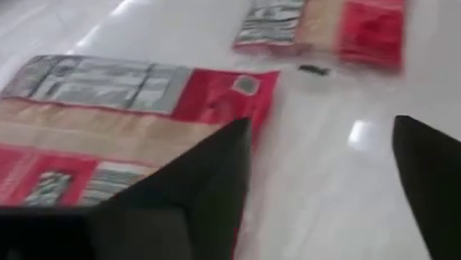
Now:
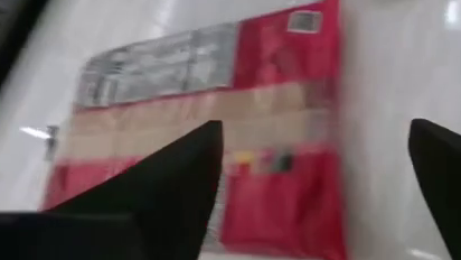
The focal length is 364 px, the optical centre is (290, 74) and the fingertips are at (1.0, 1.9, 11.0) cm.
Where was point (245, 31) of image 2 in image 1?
[195, 77]
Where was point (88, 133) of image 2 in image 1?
[11, 121]
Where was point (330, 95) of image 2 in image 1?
[254, 144]
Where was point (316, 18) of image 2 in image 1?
[256, 85]
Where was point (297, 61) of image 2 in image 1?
[232, 111]
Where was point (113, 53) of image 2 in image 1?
[63, 58]
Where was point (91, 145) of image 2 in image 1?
[9, 131]
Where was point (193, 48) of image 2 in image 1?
[145, 77]
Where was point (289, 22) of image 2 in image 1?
[235, 82]
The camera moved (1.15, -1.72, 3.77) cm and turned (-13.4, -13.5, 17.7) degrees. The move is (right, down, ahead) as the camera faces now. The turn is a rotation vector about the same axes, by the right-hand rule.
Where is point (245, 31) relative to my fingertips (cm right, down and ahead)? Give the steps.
Same point in image 1: (195, 77)
Lens distortion: small
With the camera's turn undone = (195, 77) rotated by (13.4, 13.5, -17.7) degrees = (273, 8)
Parallax in x = 273 − 245 = 28 px
Pixels from centre = 273 − 290 = -17 px
Depth = (focal length × move right − pixels from centre × move ahead) / parallax = (364 × 1.15 − (-17) × 3.77) / 28 = (418.6 − (-64.09)) / 28 = 482.69 / 28 = 17.2 cm
Right of the camera = (x − centre x) × depth / focal length = (245 − 290) × 17.2 / 364 = -2.1 cm
Down from the camera = (y − centre y) × depth / focal length = (31 − 74) × 17.2 / 364 = -2.0 cm
From the fingertips = (right, down, depth) − fingertips = (-2.1, -2.0, 17.2) − (1.0, 1.9, 11.0) = (-3.1, -3.9, 6.2) cm
Between the fingers? no
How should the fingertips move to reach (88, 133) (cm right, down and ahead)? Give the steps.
Same point in image 1: (11, 121)
Lens distortion: small
With the camera's turn undone = (11, 121) rotated by (13.4, 13.5, -17.7) degrees = (142, 94)
Parallax in x = 142 − 88 = 54 px
Pixels from centre = 142 − 290 = -148 px
Depth = (focal length × move right − pixels from centre × move ahead) / parallax = (364 × 1.15 − (-148) × 3.77) / 54 = (418.6 − (-557.96)) / 54 = 976.56 / 54 = 18.1 cm
Right of the camera = (x − centre x) × depth / focal length = (88 − 290) × 18.1 / 364 = -10.0 cm
Down from the camera = (y − centre y) × depth / focal length = (133 − 74) × 18.1 / 364 = 2.9 cm
From the fingertips = (right, down, depth) − fingertips = (-10.0, 2.9, 18.1) − (1.0, 1.9, 11.0) = (-11.0, 1.0, 7.1) cm
Between the fingers? no
